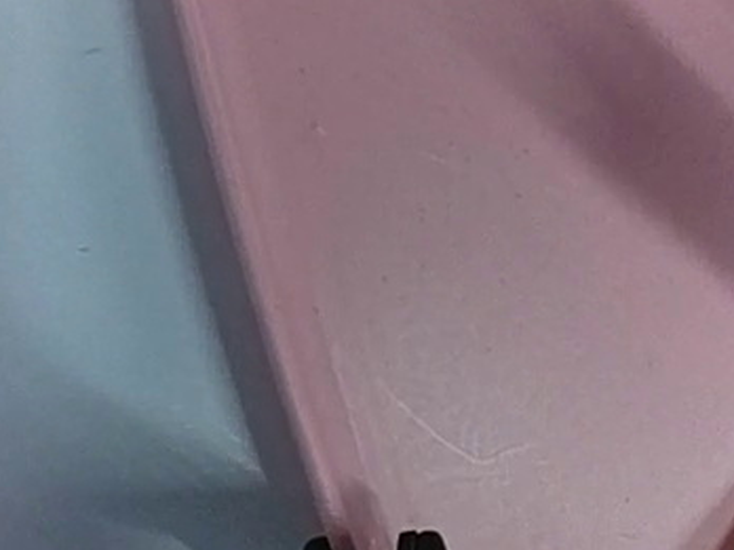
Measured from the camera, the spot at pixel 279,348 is 10.3 cm away.
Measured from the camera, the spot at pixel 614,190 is 11.9 cm away.
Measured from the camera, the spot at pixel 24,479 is 9.4 cm away.
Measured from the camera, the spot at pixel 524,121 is 11.3 cm away.
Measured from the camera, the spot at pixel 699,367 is 12.7 cm away.
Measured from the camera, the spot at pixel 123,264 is 9.7 cm away.
